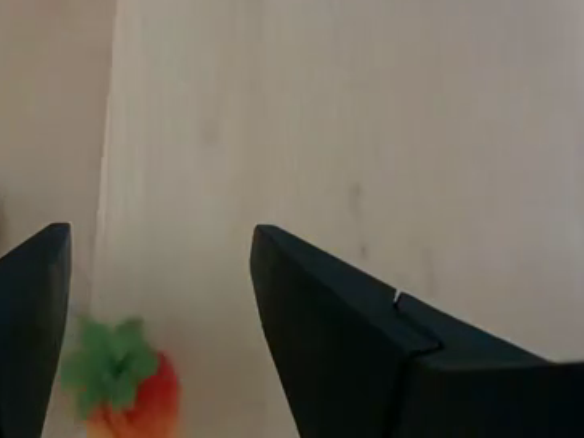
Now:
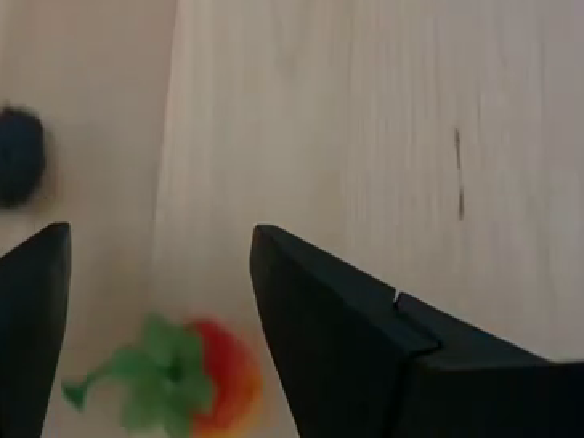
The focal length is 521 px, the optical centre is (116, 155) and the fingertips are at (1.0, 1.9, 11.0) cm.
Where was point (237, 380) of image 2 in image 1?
[162, 396]
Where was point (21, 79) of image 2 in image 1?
out of view
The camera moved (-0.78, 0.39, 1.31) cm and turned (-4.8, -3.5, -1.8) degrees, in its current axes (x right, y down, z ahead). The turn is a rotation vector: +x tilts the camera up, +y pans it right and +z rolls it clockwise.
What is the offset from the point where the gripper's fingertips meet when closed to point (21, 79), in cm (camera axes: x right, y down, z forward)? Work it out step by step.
Match in image 1: out of view, so can't triangulate
Depth by eye ≈ 12.9 cm
Right of the camera = (x − centre x) × depth / focal length = (21 − 116) × 12.9 / 521 = -2.4 cm
Down from the camera = (y − centre y) × depth / focal length = (79 − 155) × 12.9 / 521 = -1.9 cm
Offset = (right, down, depth) − fingertips = (-2.4, -1.9, 12.9) − (1.0, 1.9, 11.0) = (-3.4, -3.8, 1.9) cm
Between the fingers? no
